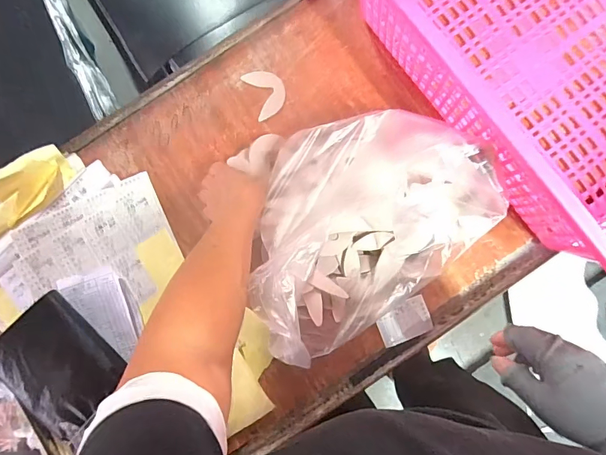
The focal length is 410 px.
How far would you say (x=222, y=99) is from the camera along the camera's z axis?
58.2cm

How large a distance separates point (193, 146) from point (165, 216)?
0.108m

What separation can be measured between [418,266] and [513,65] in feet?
1.031

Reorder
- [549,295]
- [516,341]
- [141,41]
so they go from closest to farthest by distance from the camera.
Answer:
1. [516,341]
2. [141,41]
3. [549,295]

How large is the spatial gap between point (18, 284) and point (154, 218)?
200mm

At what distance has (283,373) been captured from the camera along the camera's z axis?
0.552m

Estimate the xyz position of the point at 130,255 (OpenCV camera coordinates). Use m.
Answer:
(-0.235, 0.038, 0.553)

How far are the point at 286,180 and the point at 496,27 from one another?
368mm

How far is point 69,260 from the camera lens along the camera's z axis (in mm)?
544

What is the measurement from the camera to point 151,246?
0.538 metres

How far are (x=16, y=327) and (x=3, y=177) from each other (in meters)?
0.200

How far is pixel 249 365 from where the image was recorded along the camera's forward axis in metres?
0.540

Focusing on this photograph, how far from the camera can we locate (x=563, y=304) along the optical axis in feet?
3.967

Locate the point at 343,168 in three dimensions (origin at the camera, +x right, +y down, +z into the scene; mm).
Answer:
(46, -68, 484)

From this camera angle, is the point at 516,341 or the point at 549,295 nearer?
the point at 516,341

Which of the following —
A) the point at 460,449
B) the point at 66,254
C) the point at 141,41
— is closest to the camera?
the point at 460,449

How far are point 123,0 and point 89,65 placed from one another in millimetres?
195

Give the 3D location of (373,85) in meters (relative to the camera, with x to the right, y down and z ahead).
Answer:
(0.097, -0.197, 0.578)

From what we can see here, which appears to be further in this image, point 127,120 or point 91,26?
point 91,26

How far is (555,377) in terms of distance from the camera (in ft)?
1.177

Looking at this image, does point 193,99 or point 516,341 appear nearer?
point 516,341

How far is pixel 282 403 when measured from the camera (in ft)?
1.814

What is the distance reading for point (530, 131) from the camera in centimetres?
57.4
